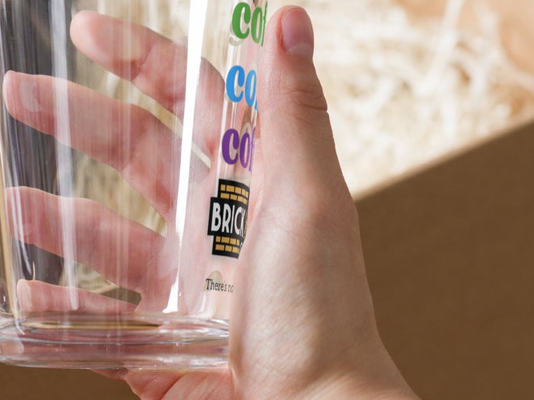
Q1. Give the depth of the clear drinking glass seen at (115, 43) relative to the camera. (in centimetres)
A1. 50.8 cm, roughly.

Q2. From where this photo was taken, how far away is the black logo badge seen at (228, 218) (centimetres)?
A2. It's 52.7 cm away.

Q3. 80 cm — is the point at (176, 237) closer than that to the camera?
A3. Yes

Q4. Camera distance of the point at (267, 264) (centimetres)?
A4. Depth: 54.4 cm.

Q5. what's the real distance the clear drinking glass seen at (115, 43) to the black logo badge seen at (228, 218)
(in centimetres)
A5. Around 5.5 cm, point to point.

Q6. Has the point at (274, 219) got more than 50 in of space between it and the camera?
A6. No

